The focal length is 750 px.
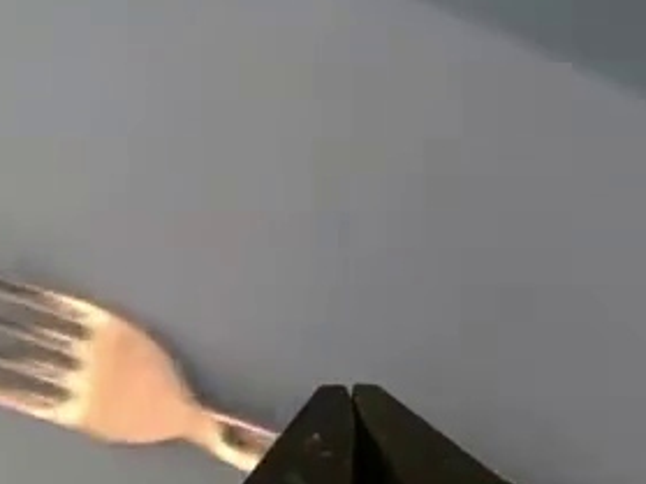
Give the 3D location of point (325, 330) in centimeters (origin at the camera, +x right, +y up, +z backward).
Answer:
(0.0, -1.6, -13.7)

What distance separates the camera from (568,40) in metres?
0.13

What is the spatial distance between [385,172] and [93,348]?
64 millimetres

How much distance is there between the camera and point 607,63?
0.13 m

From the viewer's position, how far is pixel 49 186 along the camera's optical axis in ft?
0.47

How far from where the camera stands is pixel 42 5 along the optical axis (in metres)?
0.14

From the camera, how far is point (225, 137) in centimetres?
14.0

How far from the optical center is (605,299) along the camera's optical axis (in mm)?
131

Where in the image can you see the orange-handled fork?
(135,383)

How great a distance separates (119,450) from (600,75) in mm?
110

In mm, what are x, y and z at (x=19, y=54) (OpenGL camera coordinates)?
(-59, 36, -145)

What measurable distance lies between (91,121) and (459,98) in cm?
6.8

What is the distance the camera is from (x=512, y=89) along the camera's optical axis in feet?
0.44

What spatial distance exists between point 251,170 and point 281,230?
0.01 m

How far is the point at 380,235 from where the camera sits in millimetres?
136
